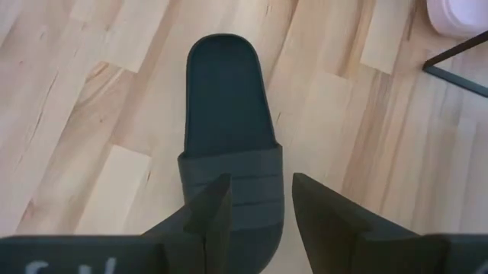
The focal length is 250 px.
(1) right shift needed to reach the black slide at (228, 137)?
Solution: no
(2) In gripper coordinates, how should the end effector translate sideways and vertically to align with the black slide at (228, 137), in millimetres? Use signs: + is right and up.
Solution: [-23, -25]
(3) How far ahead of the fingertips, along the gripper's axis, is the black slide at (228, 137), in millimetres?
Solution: 120
